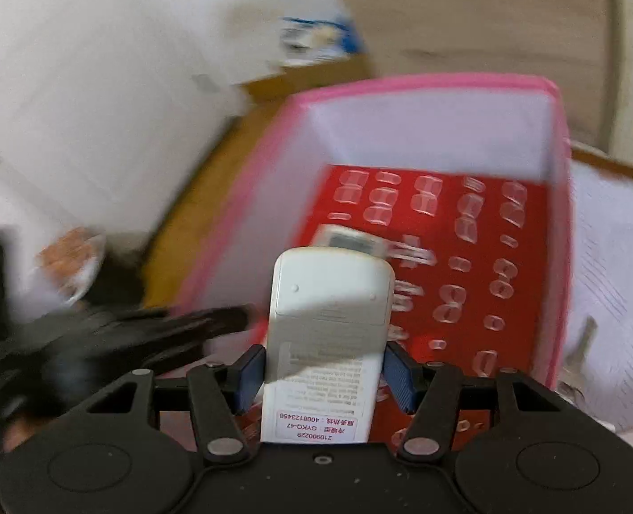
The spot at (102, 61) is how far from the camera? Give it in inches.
34.1 inches.

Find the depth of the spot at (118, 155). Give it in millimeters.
1029 millimeters.

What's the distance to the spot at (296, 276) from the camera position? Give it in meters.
0.120 meters.

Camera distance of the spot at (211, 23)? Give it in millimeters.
1045 millimeters.

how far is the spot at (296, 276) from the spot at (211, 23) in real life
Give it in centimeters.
138.7 centimeters.

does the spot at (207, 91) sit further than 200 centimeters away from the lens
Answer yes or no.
No.

